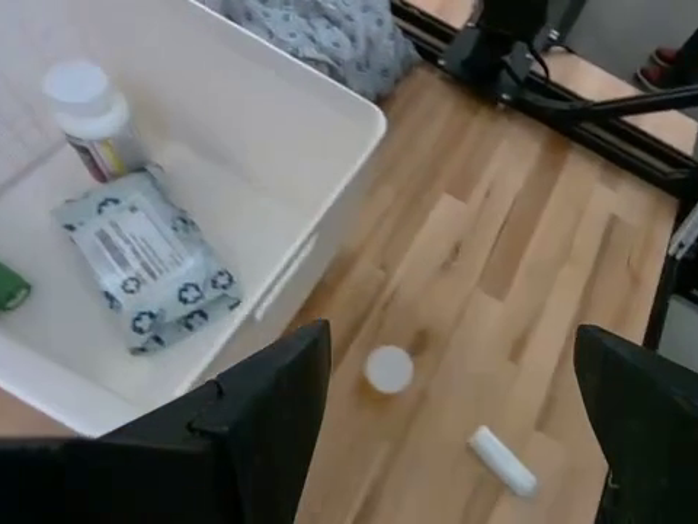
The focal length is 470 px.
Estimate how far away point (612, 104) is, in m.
0.665
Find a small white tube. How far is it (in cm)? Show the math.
Position in the image: (493, 451)
Endpoints: (475, 434), (532, 492)
Size in the image = sqrt((532 - 475)^2 + (492 - 434)^2) = 81 px
True size ≈ 8.0 cm
Depth = focal length * true size / size in the image = 470 * 8.0 / 81 = 46.4 cm
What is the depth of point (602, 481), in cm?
51.6
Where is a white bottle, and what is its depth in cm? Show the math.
Position in the image: (89, 104)
Endpoints: (71, 62), (117, 176)
Size in the image = sqrt((117 - 71)^2 + (176 - 62)^2) = 123 px
True size ≈ 11.5 cm
Depth = focal length * true size / size in the image = 470 * 11.5 / 123 = 43.9 cm
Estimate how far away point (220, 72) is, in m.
0.436
